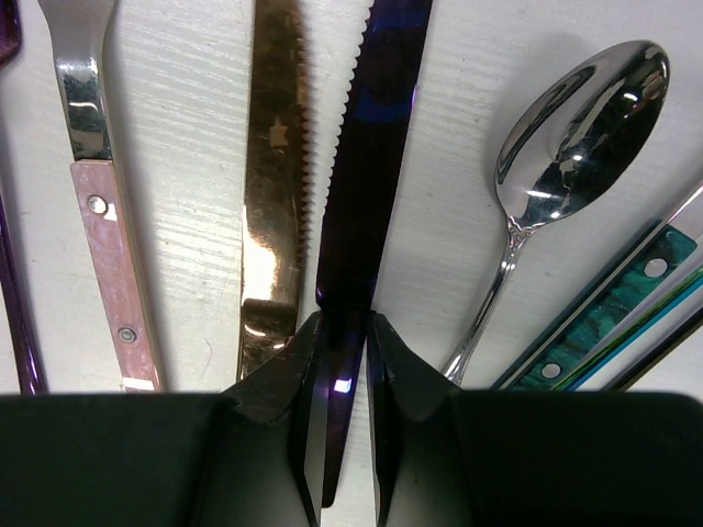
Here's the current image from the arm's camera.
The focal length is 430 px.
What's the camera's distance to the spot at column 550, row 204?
11.8 centimeters

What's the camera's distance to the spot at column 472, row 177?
12.7 centimeters

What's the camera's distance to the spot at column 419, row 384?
8.3 centimeters

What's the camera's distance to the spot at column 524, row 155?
11.2 centimeters

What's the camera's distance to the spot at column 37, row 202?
13.3 centimeters

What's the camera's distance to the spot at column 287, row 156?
12.5 centimeters

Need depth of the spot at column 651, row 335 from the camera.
14.9 centimeters

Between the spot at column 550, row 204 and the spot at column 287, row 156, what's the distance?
7.5 centimeters

